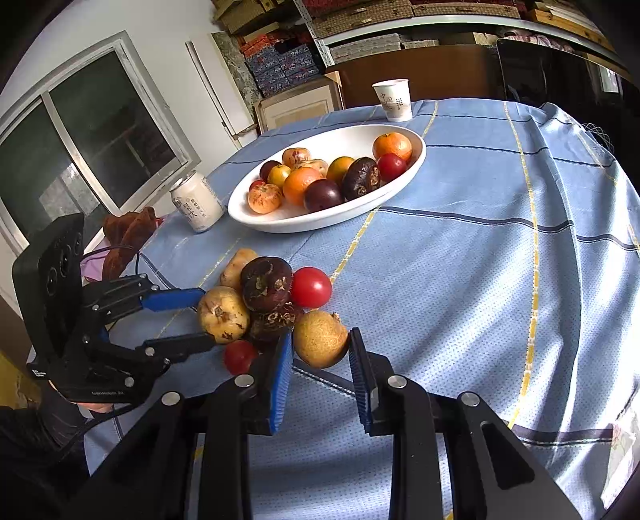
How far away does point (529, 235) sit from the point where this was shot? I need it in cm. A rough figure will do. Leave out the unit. 15
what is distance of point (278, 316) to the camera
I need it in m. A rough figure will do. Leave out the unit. 0.17
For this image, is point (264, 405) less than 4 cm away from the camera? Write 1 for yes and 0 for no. 0
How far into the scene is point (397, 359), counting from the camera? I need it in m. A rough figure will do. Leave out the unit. 0.14
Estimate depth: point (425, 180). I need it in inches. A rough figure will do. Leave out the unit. 10
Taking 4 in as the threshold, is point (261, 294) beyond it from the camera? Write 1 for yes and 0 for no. 1
